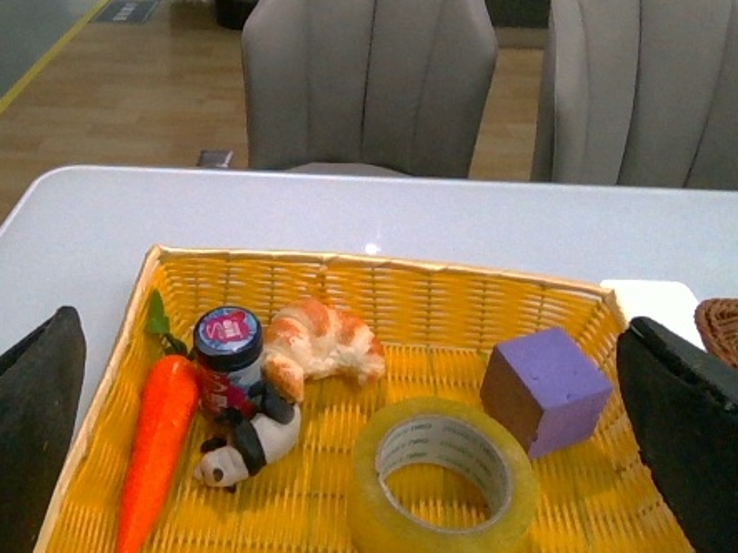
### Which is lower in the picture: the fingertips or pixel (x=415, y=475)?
Pixel (x=415, y=475).

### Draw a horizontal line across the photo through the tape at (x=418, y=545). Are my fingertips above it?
Yes.

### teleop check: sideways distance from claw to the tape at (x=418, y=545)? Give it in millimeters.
Right: 65 mm.

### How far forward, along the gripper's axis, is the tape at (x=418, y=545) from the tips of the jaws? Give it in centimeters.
13.7 cm.

